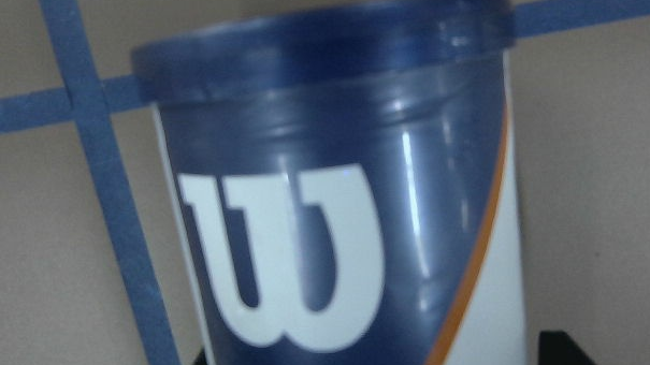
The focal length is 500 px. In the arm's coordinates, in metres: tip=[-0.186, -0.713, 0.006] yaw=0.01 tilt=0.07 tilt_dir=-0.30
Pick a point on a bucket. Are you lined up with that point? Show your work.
Bucket: pixel (344, 229)
Spot straight below the gripper: (380, 335)
Error right in the picture: about -0.014 m
Error up in the picture: about 0.053 m
Picture right, in the arm's axes = (cos(yaw), sin(yaw)) = (cos(0.01), sin(0.01)) = (1.000, 0.010)
Picture up, in the arm's axes = (-sin(yaw), cos(yaw)) = (-0.010, 1.000)
Move = error right * picture right + error up * picture up = -0.014 * (1.000, 0.010) + 0.053 * (-0.010, 1.000) = (-0.015, 0.053) m
Goal = tip + move = (-0.186, -0.713) + (-0.015, 0.053) = (-0.201, -0.660) m
Length of the move = sqrt((-0.015)^2 + 0.053^2) = 0.055 m
Lined up (within 0.02 m)? 0.055 >= 0.02, so no
